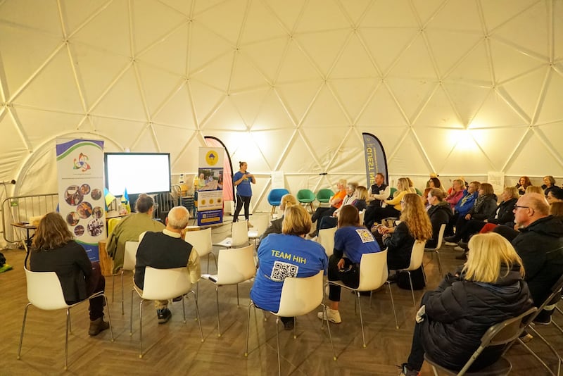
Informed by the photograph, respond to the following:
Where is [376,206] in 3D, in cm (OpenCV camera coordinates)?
(214, 42, 739)

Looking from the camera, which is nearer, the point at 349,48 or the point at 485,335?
the point at 485,335

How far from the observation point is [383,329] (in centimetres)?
373

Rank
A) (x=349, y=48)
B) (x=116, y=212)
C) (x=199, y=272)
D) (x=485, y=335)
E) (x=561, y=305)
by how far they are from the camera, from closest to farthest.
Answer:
(x=485, y=335), (x=199, y=272), (x=561, y=305), (x=116, y=212), (x=349, y=48)

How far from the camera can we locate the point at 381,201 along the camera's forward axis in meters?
7.95

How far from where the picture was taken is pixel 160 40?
30.3 ft

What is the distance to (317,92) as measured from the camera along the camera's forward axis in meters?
11.5

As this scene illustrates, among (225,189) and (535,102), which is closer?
(535,102)

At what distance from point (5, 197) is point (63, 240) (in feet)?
16.4

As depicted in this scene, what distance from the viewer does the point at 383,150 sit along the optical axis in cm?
1083

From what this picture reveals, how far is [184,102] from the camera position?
1070cm

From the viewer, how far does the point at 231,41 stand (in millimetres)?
10539

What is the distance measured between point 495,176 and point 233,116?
8825mm

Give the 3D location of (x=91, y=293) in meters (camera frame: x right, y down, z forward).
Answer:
(-1.96, 1.09, 3.37)

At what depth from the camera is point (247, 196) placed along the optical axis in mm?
9602

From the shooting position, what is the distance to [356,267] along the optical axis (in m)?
3.70

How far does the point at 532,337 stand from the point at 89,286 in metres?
4.69

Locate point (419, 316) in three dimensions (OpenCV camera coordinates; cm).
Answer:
(106, 99, 251)

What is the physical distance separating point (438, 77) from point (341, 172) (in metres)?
4.38

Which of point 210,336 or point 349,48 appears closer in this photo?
point 210,336

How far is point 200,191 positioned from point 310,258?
6.41 metres

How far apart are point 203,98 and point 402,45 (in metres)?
6.66

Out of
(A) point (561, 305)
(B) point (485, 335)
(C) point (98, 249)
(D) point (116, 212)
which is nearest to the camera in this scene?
(B) point (485, 335)
